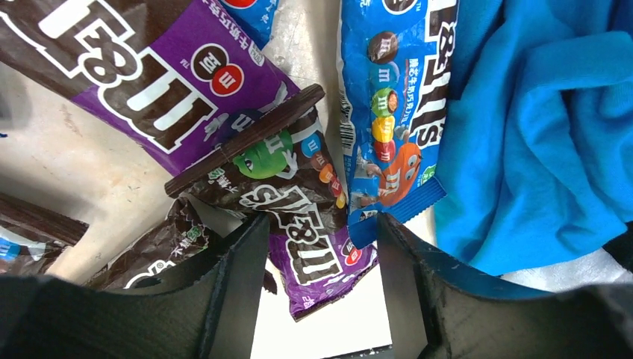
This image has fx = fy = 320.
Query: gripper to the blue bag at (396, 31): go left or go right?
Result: Right.
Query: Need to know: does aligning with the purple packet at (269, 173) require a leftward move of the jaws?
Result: Yes.
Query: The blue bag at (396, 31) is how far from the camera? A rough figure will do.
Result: Around 11 cm.
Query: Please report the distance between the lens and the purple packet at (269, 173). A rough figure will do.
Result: Around 12 cm.
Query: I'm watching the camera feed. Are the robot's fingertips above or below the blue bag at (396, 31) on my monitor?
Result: Below.
